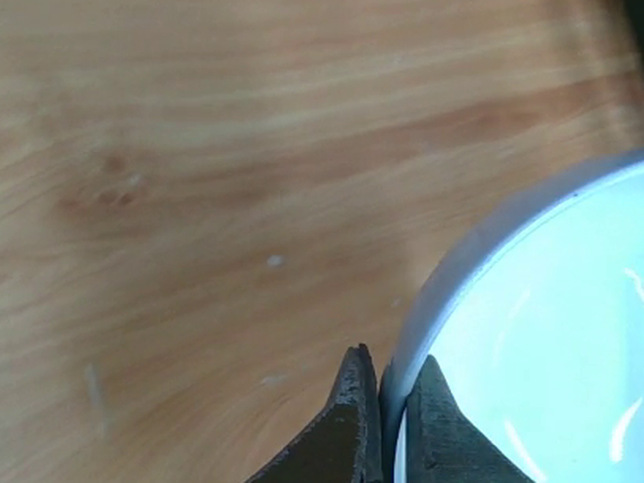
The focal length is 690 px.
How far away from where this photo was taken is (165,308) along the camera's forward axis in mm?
222

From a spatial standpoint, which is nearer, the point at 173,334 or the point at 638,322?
the point at 638,322

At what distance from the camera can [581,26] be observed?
0.293 metres

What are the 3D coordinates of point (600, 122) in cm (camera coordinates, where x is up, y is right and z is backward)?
(5.2, 12.2, -29.2)

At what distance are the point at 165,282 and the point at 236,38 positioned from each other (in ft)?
0.280

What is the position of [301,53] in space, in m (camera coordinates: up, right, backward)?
(0.066, -0.006, -0.247)

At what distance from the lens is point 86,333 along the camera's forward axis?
0.702 ft

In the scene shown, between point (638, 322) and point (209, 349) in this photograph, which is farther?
point (209, 349)

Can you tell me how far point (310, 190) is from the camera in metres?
0.243

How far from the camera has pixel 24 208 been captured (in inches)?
8.35

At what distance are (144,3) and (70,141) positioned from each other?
2.00 inches

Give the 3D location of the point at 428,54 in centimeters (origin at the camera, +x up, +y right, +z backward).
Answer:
(7.1, 4.1, -26.5)

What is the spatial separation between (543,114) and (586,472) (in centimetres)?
16.7

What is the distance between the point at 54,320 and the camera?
0.211 m

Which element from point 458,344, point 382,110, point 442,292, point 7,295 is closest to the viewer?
point 442,292

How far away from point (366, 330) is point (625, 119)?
157 mm

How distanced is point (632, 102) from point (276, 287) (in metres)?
0.186

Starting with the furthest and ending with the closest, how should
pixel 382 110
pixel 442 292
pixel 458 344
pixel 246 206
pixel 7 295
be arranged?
pixel 382 110 > pixel 246 206 > pixel 7 295 > pixel 458 344 > pixel 442 292

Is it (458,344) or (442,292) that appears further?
(458,344)

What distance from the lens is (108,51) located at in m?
0.225

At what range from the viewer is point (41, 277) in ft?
0.694

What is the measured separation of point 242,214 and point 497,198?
103mm

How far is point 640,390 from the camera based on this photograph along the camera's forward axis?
158mm
